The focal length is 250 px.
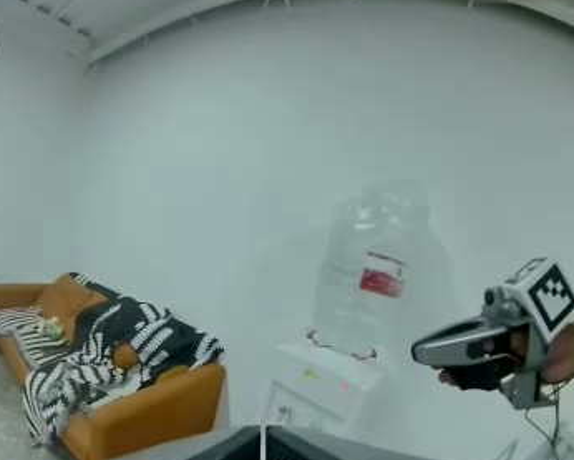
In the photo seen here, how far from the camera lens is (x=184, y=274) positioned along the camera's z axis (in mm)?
1259

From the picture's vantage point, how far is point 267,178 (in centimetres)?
119.6

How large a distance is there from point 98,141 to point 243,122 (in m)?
1.46

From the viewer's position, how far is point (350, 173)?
1.07 m

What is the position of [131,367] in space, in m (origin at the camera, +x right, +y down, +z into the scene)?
(-0.717, 0.601, 0.898)

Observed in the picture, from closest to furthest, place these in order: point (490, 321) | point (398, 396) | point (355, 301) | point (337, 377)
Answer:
1. point (490, 321)
2. point (337, 377)
3. point (355, 301)
4. point (398, 396)

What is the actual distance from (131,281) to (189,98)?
1.21 metres

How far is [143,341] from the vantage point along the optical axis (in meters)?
0.93

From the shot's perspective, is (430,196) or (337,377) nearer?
(337,377)

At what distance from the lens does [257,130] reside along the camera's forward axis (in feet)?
4.16

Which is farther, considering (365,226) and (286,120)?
(286,120)

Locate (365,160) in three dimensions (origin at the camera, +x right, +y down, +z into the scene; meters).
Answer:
(0.325, -0.296, 1.061)

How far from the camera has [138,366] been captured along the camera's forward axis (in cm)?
91.2

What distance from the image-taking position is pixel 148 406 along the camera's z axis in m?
0.61

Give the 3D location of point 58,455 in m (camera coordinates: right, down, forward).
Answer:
(-1.062, 0.966, 0.564)

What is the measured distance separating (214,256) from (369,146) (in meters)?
0.86

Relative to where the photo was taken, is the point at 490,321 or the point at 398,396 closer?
the point at 490,321

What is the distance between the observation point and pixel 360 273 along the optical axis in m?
0.65

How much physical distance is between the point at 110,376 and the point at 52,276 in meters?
1.84

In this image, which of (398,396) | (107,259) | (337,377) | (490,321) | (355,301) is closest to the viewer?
(490,321)

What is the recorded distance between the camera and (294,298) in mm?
1039

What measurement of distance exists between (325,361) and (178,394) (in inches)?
23.48

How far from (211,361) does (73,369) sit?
65.0 centimetres
